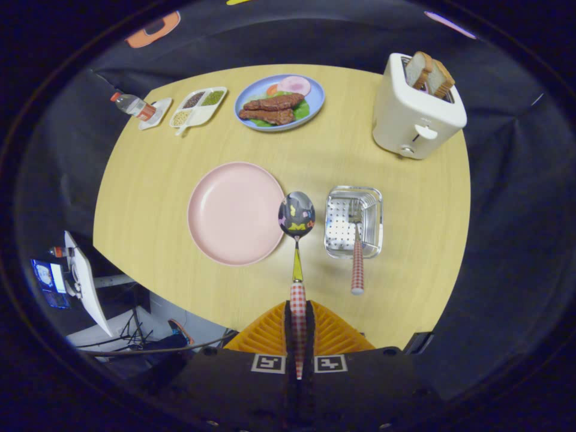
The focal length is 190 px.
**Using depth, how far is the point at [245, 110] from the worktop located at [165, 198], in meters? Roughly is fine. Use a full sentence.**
The estimated distance from the worktop located at [165, 198] to the point at [245, 110] is 0.29 m.

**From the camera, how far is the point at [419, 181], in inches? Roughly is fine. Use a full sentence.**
In this image, the depth of the point at [419, 181] is roughly 12 in.

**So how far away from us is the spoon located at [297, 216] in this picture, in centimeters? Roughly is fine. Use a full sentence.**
In camera coordinates, the spoon located at [297, 216] has a depth of 19 cm.

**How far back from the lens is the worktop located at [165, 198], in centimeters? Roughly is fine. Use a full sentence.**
Seen from the camera, the worktop located at [165, 198] lies at a depth of 39 cm.

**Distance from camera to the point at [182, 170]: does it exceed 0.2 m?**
Yes

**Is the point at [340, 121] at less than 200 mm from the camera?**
No

